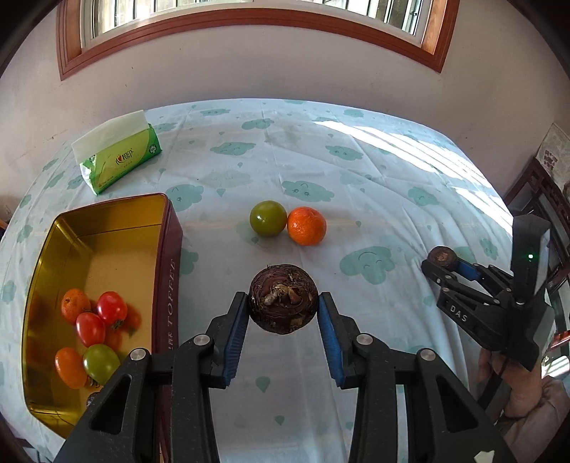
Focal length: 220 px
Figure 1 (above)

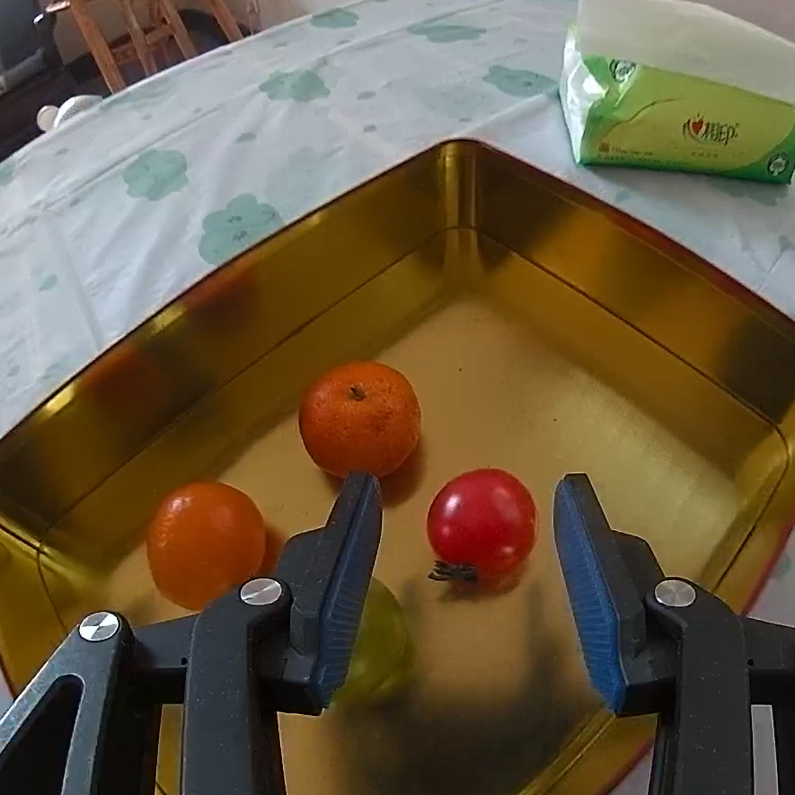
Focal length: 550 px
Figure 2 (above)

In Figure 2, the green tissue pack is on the right.
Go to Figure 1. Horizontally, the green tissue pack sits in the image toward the left.
